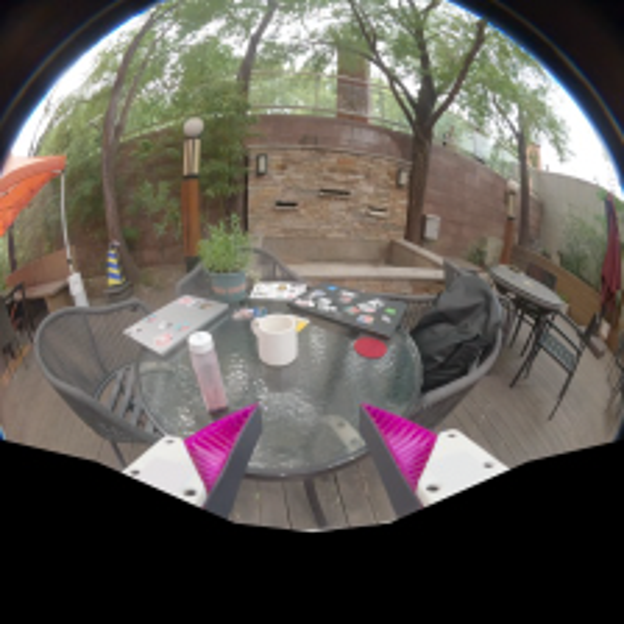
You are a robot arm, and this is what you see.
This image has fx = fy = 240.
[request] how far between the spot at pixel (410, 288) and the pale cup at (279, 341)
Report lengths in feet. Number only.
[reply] 6.9
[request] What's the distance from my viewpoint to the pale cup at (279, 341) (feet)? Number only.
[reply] 1.8
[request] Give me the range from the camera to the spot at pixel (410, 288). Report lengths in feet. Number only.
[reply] 7.7
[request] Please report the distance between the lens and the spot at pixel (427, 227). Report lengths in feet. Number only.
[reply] 12.2
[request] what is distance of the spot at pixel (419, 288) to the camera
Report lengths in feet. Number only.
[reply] 7.7
